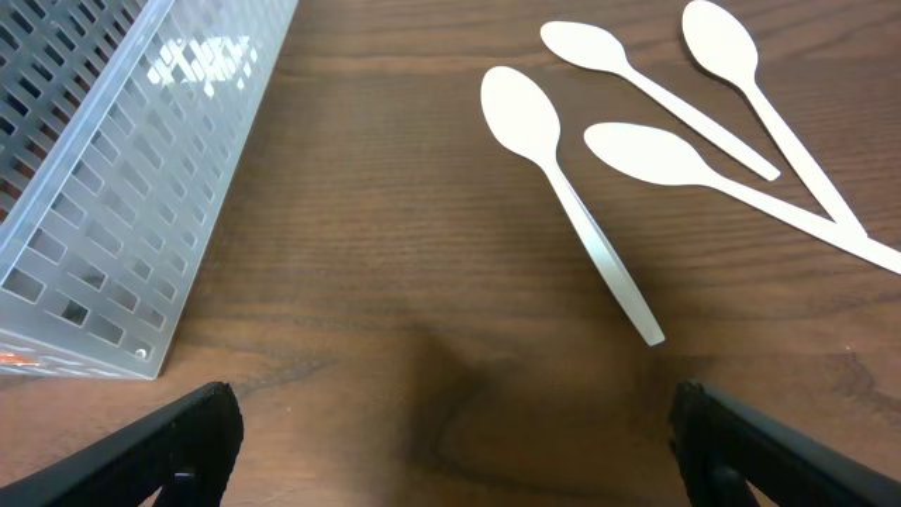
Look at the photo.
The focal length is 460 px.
- To point my fingers straight at the white basket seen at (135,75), up or down in my image?
- up
- Along the gripper's forward direction, how far do the fingertips have left to the white basket? Answer in m.
- around 0.116 m
- Which direction and how far sideways to align the fingertips with the white basket? Answer in m.
- left 0.122 m
